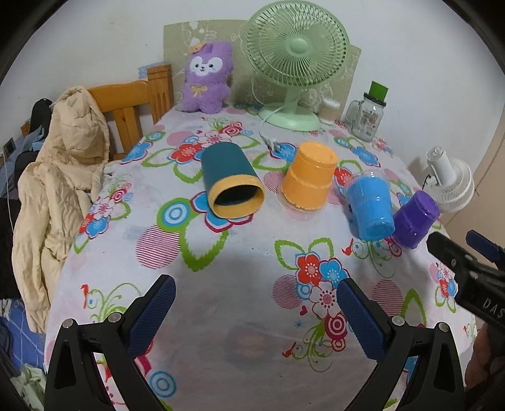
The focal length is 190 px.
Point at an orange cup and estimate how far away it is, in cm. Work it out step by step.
Position in the image: (305, 184)
Edges: (289, 167), (331, 184)
Size in pixels = √((331 - 289)² + (184 - 167)²) = 45 px
Physical size ≈ 5.7 cm
Distance = focal length × physical size / size in pixels = 190 × 5.7 / 45 = 24.1 cm
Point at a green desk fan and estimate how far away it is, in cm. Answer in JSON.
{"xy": [292, 60], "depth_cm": 27.5}
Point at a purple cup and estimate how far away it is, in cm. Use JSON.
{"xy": [416, 216], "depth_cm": 20.1}
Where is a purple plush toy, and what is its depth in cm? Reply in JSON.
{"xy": [209, 67], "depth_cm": 37.5}
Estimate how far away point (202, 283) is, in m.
0.186
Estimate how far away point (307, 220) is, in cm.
25.4
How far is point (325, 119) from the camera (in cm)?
50.0
